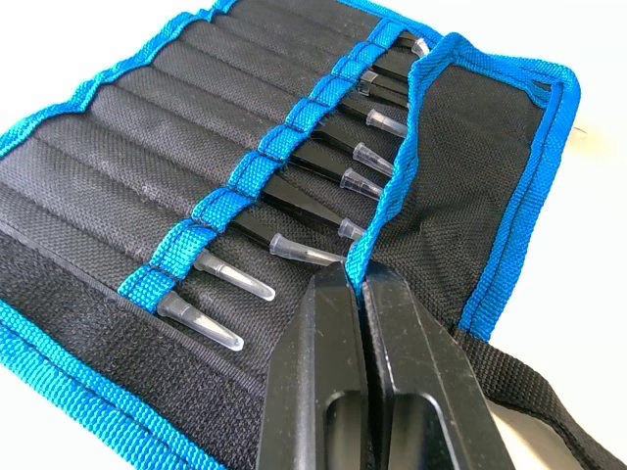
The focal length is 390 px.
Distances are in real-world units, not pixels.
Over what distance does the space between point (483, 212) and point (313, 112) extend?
6.9 centimetres

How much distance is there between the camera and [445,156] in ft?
0.444

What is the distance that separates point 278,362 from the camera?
2.49 inches

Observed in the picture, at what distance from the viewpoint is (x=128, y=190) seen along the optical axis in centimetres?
12.0

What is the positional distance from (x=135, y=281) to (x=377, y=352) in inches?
2.87

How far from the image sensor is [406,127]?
5.59 inches

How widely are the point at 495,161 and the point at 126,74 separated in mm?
141

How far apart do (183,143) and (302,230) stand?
0.052 metres

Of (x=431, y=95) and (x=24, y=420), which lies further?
(x=431, y=95)

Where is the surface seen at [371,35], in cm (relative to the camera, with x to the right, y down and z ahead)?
(2.6, -8.7, 16.9)

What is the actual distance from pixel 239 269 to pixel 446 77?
0.113m

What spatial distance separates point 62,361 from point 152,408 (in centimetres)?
2.6

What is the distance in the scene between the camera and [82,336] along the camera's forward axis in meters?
0.098

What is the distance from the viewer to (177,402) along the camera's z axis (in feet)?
0.305

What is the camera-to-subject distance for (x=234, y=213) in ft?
0.386

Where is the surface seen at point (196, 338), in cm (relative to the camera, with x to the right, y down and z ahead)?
(-3.0, 2.7, 10.0)

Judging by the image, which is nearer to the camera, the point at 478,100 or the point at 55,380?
the point at 55,380

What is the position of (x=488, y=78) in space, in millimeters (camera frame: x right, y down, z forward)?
(72, -64, 158)

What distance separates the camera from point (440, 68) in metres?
0.155

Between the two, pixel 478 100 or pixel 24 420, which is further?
pixel 478 100

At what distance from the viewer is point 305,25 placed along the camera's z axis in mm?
173
